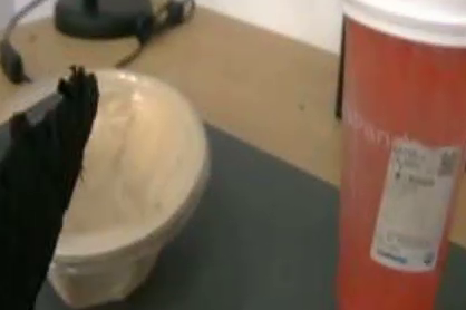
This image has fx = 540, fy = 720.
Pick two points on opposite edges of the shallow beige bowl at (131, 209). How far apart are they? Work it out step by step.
Actual size ≈ 16.3 cm
Opposite edges: (111, 301), (160, 82)
Size in pixels = √((160 - 111)² + (301 - 82)²) = 224 px
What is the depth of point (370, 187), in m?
0.294
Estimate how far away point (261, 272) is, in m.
0.403
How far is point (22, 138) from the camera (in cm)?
9.2
